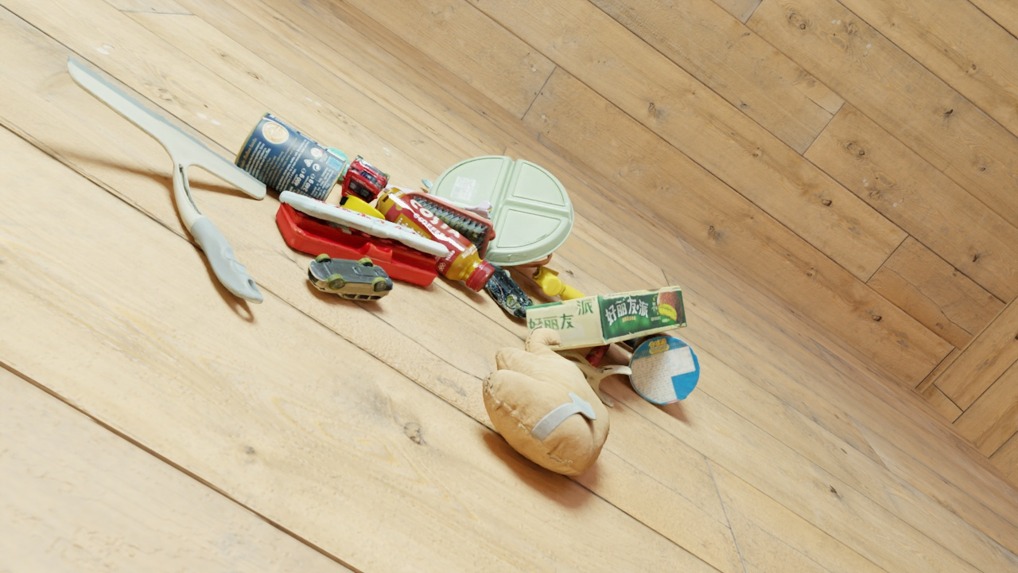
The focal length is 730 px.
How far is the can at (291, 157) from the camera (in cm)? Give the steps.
Edges: (247, 138), (333, 185)
True span ≈ 11.7 cm
Span in pixels = √((333 - 247)² + (185 - 138)²) = 98 px
Depth = focal length × true span / span in pixels = 730 × 11.7 / 98 = 87.2 cm
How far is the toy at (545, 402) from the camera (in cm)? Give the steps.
Edges: (504, 347), (585, 472)
True span ≈ 15.2 cm
Span in pixels = √((585 - 504)² + (472 - 347)²) = 149 px
Depth = focal length × true span / span in pixels = 730 × 15.2 / 149 = 74.5 cm
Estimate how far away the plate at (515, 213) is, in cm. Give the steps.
Edges: (463, 160), (547, 258)
True span ≈ 19.6 cm
Span in pixels = √((547 - 463)² + (258 - 160)²) = 129 px
Depth = focal length × true span / span in pixels = 730 × 19.6 / 129 = 110.9 cm
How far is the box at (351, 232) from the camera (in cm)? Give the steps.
Edges: (276, 215), (437, 263)
True span ≈ 19.5 cm
Span in pixels = √((437 - 276)² + (263 - 215)²) = 168 px
Depth = focal length × true span / span in pixels = 730 × 19.5 / 168 = 84.7 cm
